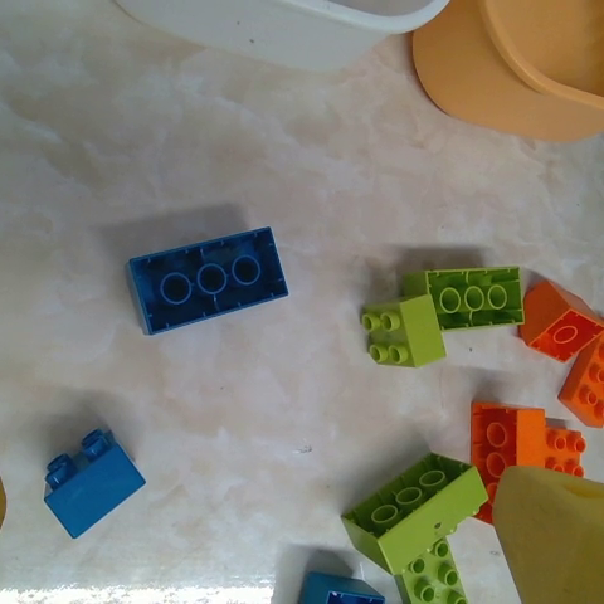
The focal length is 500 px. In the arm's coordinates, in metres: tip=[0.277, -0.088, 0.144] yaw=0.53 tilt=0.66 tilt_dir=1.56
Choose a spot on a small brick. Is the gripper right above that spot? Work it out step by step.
Small brick: pixel (93, 481)
Spot straight below the gripper: (136, 411)
Offset right in the image ≈ -0.019 m
Offset up in the image ≈ -0.021 m
Image right, in the arm's axes = (cos(yaw), sin(yaw)) = (cos(0.53), sin(0.53)) = (0.863, 0.506)
Image up, in the arm's axes = (-sin(yaw), cos(yaw)) = (-0.506, 0.863)
Move = offset right × image right + offset up × image up = -0.019 × (0.863, 0.506) + (-0.021) × (-0.506, 0.863) = (-0.006, -0.028) m
Goal = tip + move = (0.277, -0.088) + (-0.006, -0.028) = (0.271, -0.116) m
Distance to move = √((-0.006)² + (-0.028)²) = 0.029 m
Lined up (within 0.02 m)? 0.029 ≥ 0.02, so no
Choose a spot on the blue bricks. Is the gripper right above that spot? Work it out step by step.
Blue bricks: pixel (208, 278)
Spot straight below the gripper: (136, 411)
Offset right in the image ≈ 0.026 m
Offset up in the image ≈ 0.057 m
Image right, in the arm's axes = (cos(yaw), sin(yaw)) = (cos(0.53), sin(0.53)) = (0.863, 0.506)
Image up, in the arm's axes = (-sin(yaw), cos(yaw)) = (-0.506, 0.863)
Move = offset right × image right + offset up × image up = 0.026 × (0.863, 0.506) + 0.057 × (-0.506, 0.863) = (-0.006, 0.062) m
Goal = tip + move = (0.277, -0.088) + (-0.006, 0.062) = (0.271, -0.026) m
Distance to move = √((-0.006)² + 0.062²) = 0.062 m
Lined up (within 0.02 m)? 0.062 ≥ 0.02, so no
